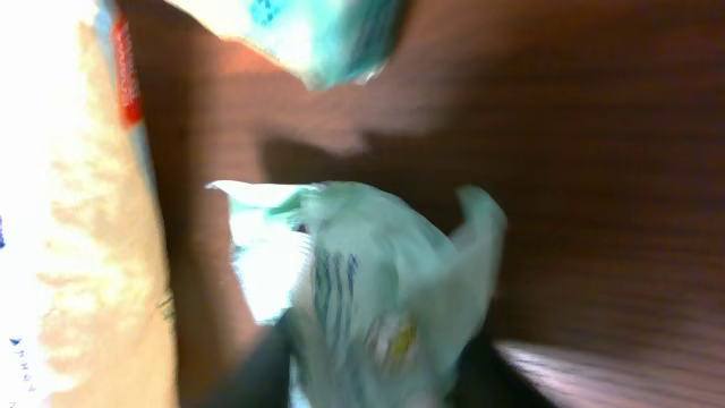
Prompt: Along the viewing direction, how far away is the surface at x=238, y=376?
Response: Around 6cm.

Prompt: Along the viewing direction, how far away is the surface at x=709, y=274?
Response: Around 7cm.

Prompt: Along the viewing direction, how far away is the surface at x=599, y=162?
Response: Around 7cm.

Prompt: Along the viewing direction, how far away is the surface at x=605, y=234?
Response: Around 8cm.

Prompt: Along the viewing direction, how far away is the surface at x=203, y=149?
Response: Around 11cm.

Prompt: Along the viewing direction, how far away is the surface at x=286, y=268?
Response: Around 9cm.

